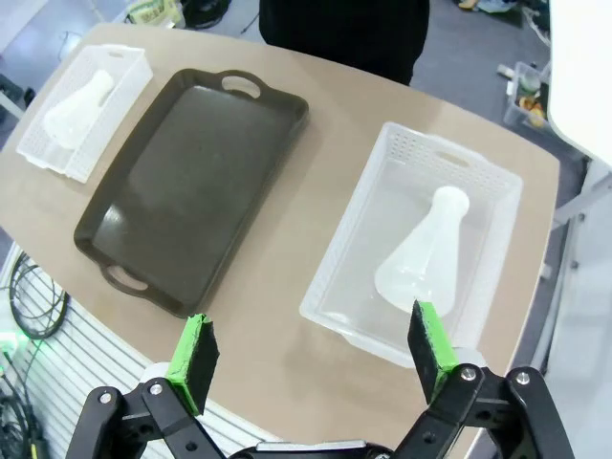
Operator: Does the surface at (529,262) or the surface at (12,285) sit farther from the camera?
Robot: surface at (12,285)
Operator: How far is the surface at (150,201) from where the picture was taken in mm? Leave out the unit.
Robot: 534
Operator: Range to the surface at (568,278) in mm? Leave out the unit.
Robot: 1292
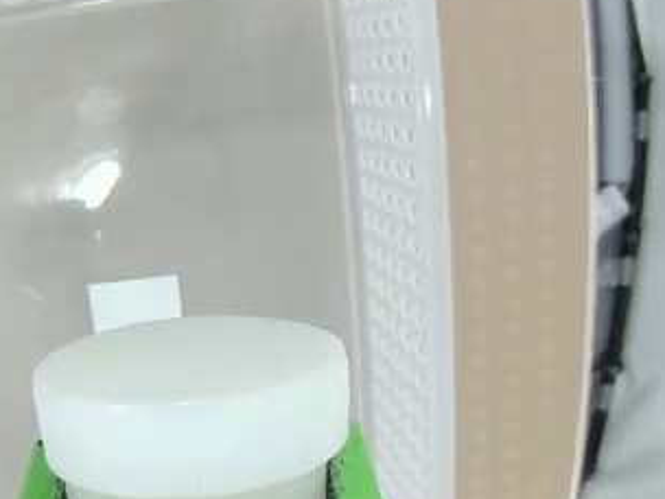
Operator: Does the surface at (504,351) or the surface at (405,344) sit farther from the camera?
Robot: surface at (504,351)
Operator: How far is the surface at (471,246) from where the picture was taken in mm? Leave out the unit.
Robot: 332
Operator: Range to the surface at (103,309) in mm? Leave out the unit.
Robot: 300
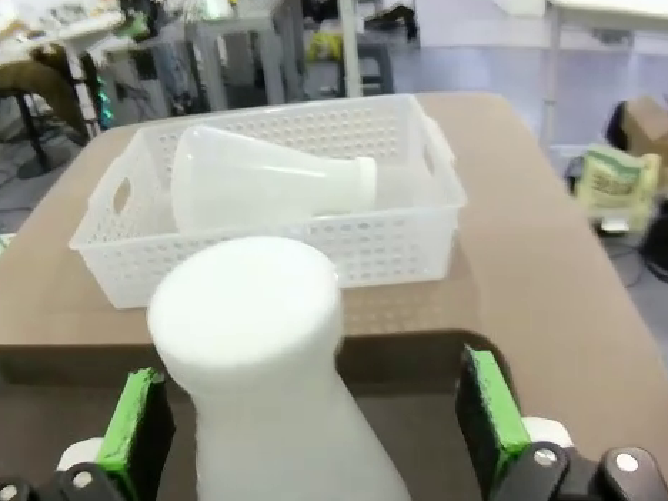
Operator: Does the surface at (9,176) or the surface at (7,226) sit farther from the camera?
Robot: surface at (9,176)
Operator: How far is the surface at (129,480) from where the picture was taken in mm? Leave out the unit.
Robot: 95
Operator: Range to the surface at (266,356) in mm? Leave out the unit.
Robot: 112
